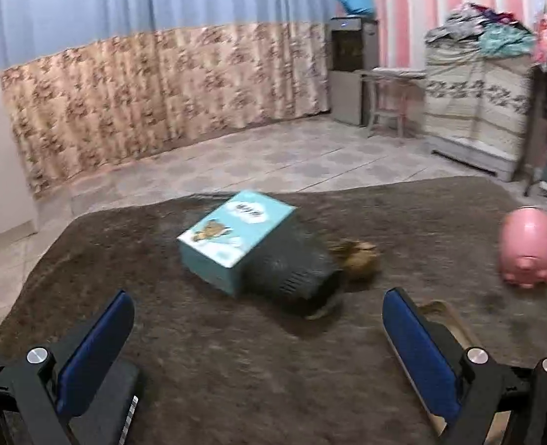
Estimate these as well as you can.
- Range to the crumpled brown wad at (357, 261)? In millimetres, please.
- 286 mm.
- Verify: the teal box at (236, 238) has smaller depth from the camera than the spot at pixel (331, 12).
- Yes.
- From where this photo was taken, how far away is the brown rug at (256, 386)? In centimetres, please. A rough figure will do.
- 21 cm or so.
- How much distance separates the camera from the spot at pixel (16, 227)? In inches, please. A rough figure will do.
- Looks like 48 in.
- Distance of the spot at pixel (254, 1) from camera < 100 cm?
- No.
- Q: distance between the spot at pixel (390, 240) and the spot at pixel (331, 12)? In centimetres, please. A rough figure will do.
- That's roughly 295 cm.
